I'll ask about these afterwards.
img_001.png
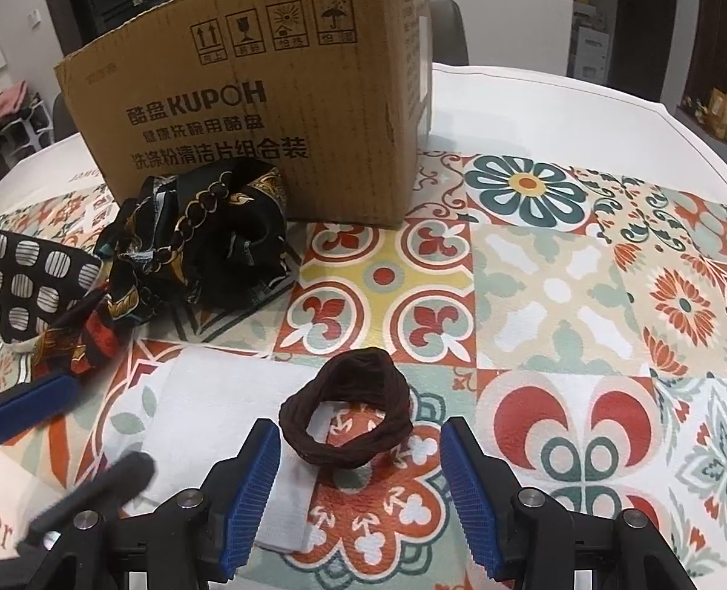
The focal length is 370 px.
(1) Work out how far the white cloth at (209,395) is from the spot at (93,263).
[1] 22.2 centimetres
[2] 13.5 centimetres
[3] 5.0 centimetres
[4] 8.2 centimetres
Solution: [2]
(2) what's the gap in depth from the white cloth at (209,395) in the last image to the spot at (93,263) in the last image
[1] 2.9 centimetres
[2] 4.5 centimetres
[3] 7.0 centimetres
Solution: [2]
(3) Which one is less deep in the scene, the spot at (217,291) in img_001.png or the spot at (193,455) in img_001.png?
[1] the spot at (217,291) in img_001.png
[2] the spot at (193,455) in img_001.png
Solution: [2]
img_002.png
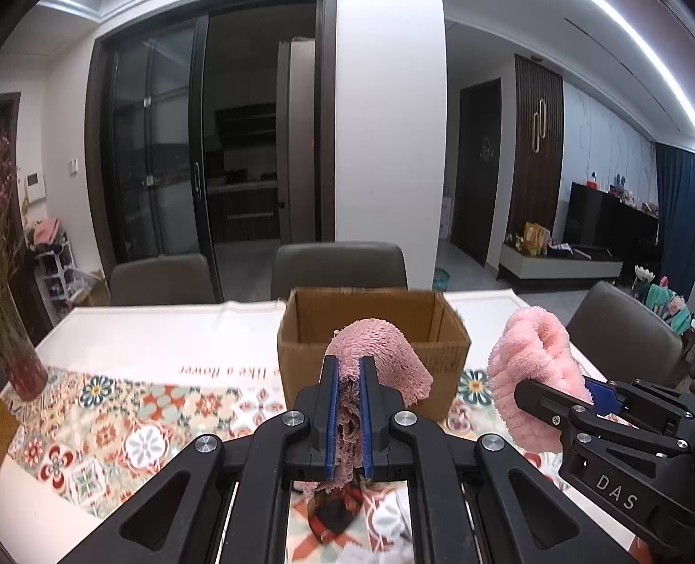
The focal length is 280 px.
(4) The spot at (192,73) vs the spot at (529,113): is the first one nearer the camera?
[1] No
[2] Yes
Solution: [2]
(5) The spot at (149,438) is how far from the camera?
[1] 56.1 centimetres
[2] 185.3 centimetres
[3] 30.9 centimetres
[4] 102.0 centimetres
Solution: [3]
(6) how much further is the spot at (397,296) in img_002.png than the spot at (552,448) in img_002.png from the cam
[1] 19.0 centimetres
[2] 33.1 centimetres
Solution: [2]
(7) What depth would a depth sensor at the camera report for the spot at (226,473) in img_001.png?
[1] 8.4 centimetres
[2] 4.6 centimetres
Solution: [1]
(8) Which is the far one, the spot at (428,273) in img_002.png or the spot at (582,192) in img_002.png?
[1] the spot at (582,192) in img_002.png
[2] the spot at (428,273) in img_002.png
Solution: [1]
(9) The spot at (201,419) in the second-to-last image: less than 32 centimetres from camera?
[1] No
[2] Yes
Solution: [2]
